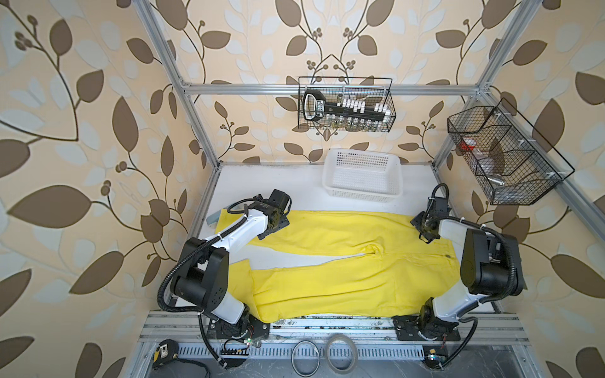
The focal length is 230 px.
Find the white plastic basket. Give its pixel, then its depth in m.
(355, 174), 1.182 m
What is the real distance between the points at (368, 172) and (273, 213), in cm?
67.3
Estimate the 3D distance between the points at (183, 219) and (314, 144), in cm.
68.7
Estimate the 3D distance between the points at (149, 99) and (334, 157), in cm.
78.2
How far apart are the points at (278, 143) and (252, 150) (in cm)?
14.1
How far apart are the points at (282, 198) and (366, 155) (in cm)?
57.3
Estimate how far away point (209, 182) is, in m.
1.216
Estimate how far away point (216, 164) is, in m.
1.249
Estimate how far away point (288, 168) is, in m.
1.217
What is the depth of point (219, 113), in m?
1.041
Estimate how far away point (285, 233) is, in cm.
97.7
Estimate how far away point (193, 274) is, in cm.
47.3
